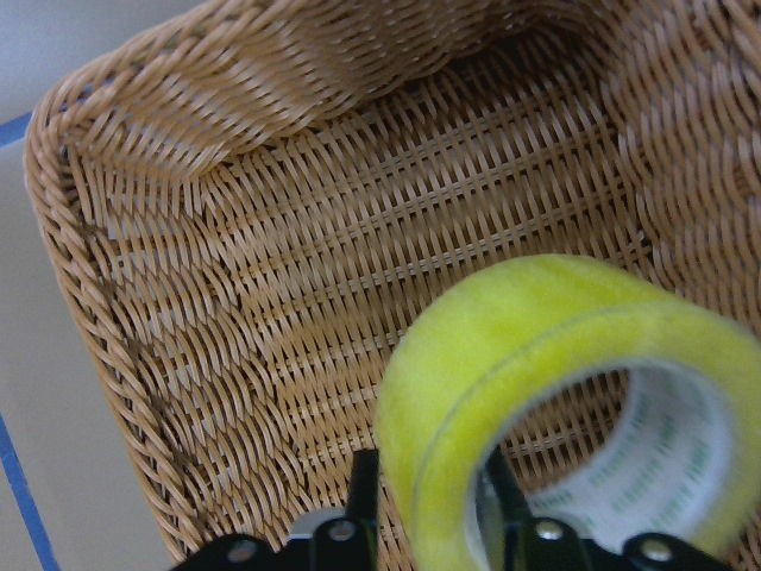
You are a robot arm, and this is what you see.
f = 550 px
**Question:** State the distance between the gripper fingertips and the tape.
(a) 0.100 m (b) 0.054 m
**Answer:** (b) 0.054 m

